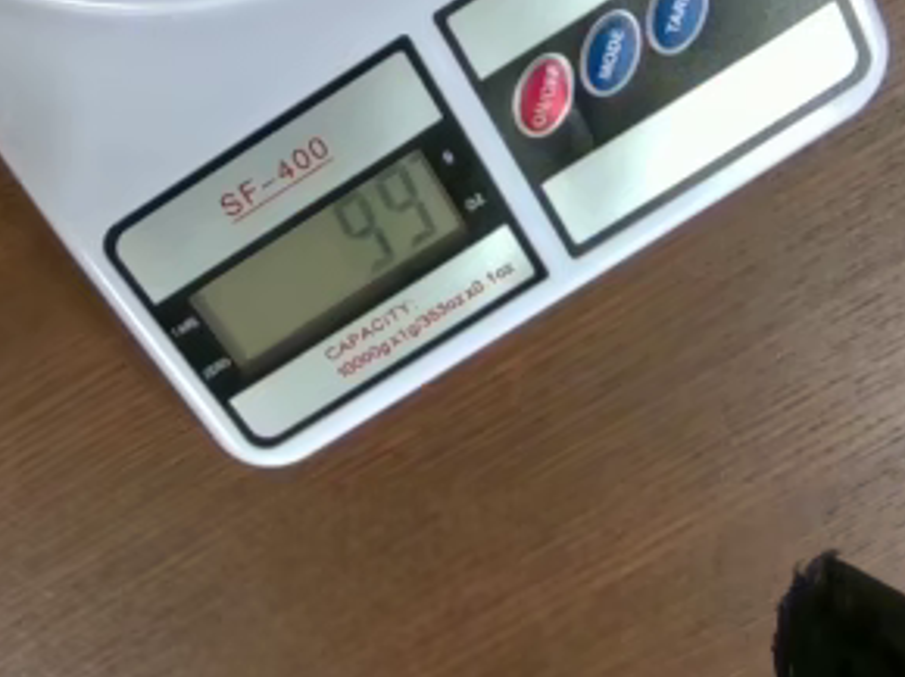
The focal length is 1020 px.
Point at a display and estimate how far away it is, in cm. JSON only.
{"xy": [360, 241], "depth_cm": 19.5}
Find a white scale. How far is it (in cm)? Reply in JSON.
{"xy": [354, 126], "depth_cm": 18.8}
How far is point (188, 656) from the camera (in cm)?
23.2
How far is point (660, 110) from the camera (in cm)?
19.3
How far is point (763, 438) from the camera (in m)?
0.226
